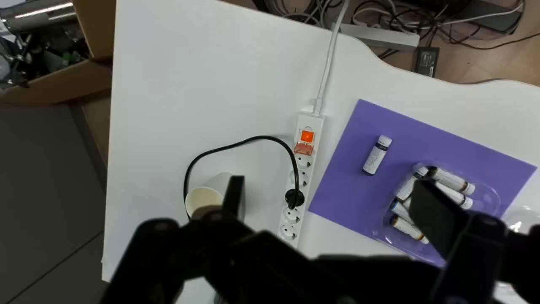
How far does pixel (499, 172) lie from the point of view of this shot (m)? Tell me briefly.
Depth: 0.552 m.

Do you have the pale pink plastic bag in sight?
No.

Guess how far the purple mat near (343, 181) is from the lens. Use m. Tell me briefly.
Depth: 0.627 m.

Find the black plug and give the pixel.
(294, 198)

